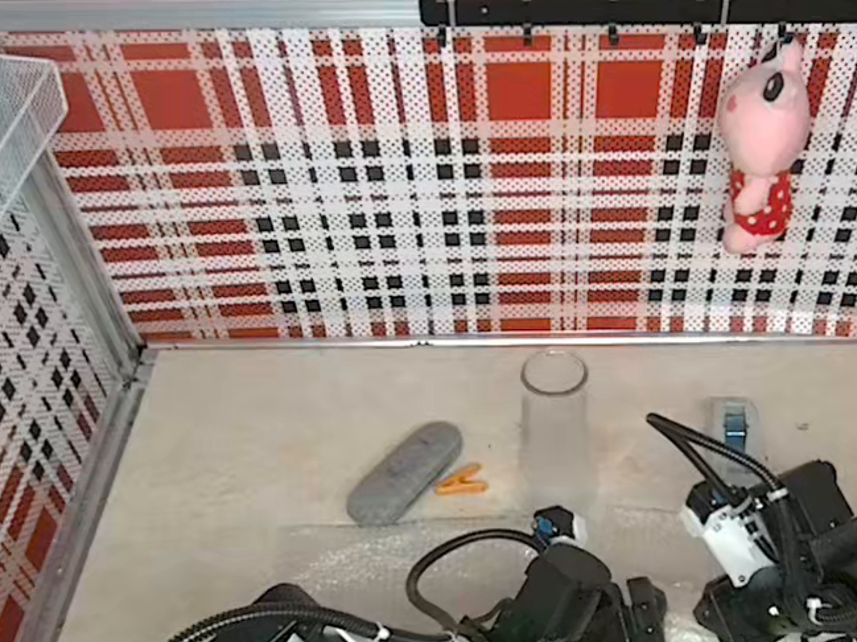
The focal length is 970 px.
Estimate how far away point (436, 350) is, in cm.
128.3
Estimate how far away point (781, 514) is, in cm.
71.6
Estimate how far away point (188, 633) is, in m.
0.498
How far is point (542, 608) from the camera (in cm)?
75.0
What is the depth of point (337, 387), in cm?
122.4
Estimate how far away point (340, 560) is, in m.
1.017
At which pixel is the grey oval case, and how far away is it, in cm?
(404, 470), 107.4 cm
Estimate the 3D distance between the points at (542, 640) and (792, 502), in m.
0.218
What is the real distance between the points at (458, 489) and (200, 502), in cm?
29.4
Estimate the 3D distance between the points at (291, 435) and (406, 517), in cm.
19.7
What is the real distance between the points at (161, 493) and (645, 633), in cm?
59.0
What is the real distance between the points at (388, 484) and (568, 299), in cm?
36.8
